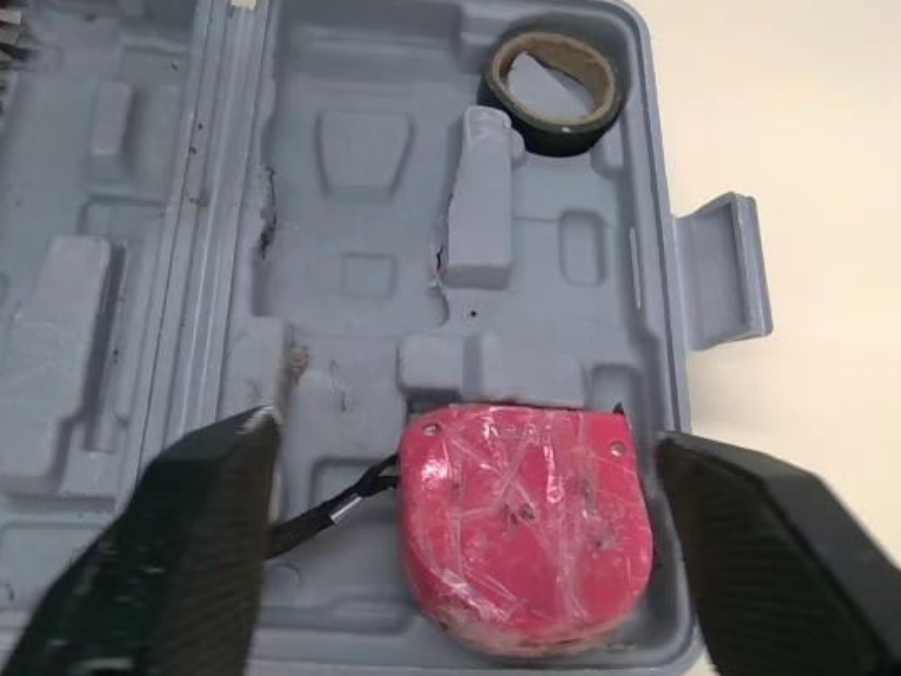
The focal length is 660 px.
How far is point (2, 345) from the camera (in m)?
0.161
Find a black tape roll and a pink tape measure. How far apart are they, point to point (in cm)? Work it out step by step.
Black tape roll: pixel (557, 91), depth ≈ 20.4 cm
Pink tape measure: pixel (528, 527), depth ≈ 14.4 cm
Difference in the image plane ≈ 12.6 cm
Depth difference = 20.4 - 14.4 = 6.0 cm
Straight-line distance = √(difference in the image plane² + depth difference²) = √(12.6² + 6.0²) = 14.0 cm
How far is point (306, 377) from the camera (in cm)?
17.3
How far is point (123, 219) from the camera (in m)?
0.177
